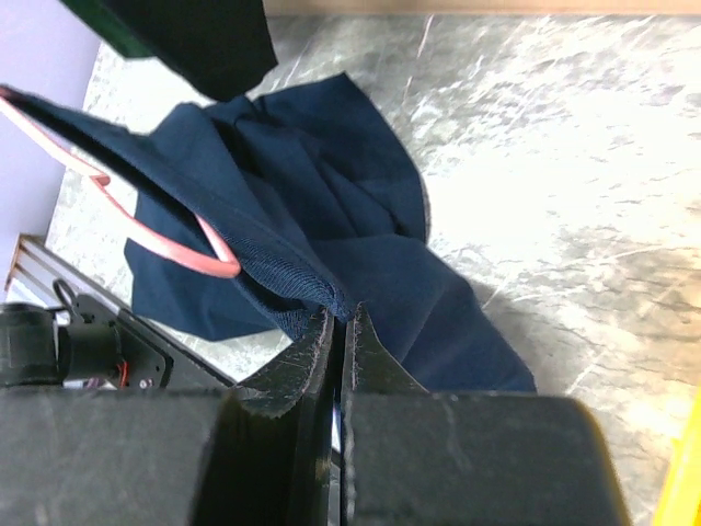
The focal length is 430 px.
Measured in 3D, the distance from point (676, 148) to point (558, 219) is 8 cm.
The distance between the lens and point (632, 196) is 27 cm.
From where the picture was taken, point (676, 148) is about 26 cm away.
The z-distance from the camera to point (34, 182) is 64 cm.
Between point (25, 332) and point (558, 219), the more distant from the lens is point (25, 332).
